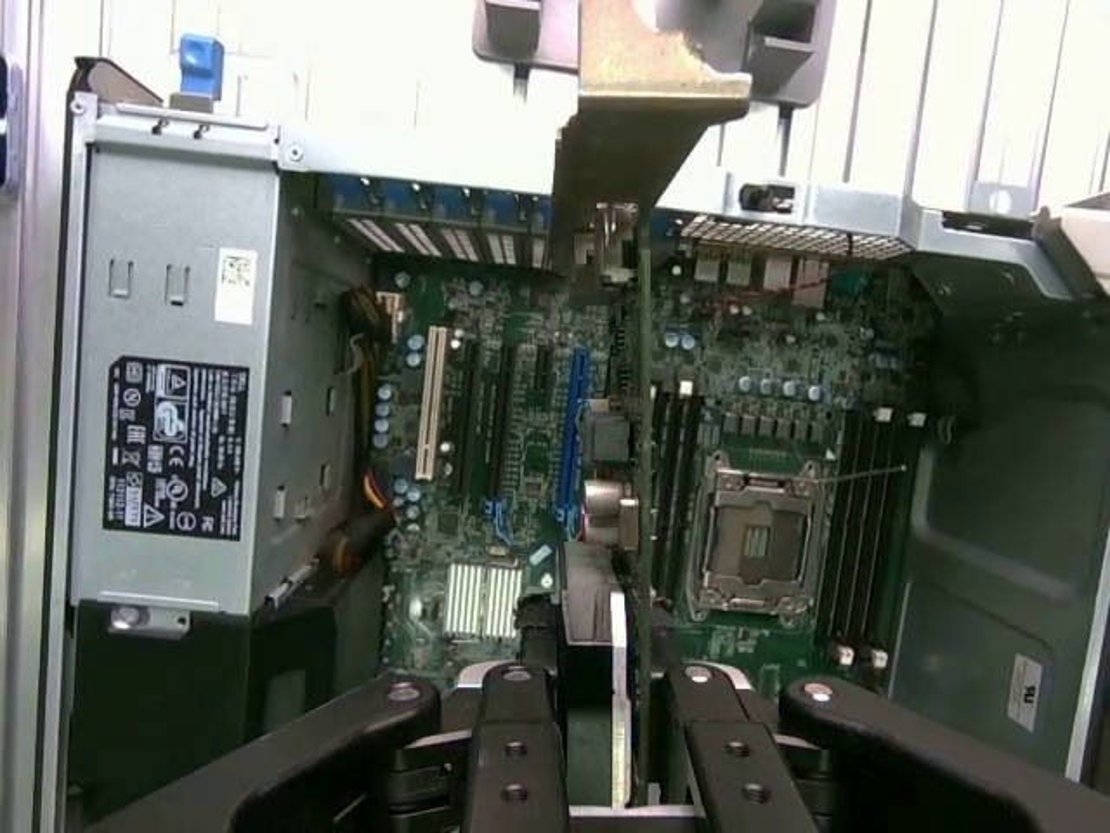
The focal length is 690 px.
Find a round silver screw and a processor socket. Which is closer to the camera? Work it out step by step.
Round silver screw: pixel (819, 693), depth ≈ 10.4 cm
Processor socket: pixel (757, 533), depth ≈ 40.2 cm
Comparison: 10.4 < 40.2
Closer: round silver screw
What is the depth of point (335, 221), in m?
0.296
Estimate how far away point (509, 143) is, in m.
0.238
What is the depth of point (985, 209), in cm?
26.0
